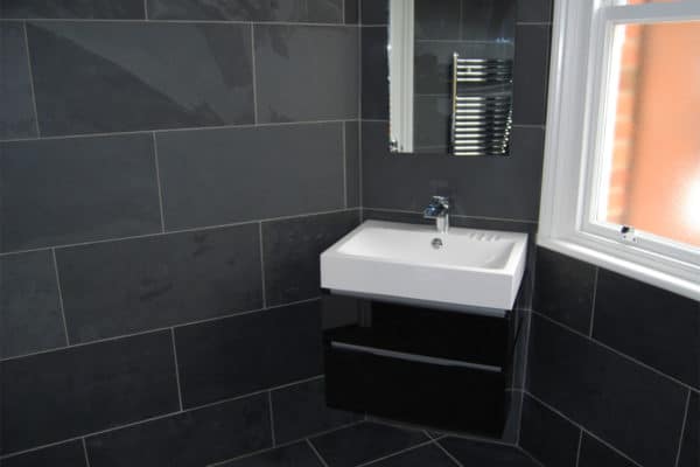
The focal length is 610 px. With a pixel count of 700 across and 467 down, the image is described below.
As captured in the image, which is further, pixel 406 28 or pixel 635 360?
pixel 406 28

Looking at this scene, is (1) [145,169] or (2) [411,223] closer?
(1) [145,169]

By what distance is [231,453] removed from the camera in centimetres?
242

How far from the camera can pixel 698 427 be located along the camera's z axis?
5.56 feet

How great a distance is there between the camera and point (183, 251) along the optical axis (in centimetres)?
217

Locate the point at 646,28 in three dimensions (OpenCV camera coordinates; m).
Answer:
(0.92, -0.63, 1.88)

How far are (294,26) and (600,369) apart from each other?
1579 mm

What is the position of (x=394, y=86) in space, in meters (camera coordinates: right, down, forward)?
(0.17, -0.55, 2.29)

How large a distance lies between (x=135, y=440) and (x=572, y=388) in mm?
1589

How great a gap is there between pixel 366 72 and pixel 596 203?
967 millimetres

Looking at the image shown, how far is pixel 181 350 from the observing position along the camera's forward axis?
2.24 m

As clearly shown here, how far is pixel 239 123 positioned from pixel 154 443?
4.01ft

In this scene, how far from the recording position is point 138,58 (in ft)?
6.44

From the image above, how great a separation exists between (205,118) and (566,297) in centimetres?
140

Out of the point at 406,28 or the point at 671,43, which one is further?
the point at 406,28

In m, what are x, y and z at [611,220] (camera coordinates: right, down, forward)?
(0.90, -0.05, 2.09)

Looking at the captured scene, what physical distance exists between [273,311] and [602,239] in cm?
123

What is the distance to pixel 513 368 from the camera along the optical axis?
2.37 meters

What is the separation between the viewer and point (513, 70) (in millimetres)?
2133

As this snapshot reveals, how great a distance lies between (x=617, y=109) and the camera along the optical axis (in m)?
2.00

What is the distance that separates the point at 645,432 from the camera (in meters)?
1.87
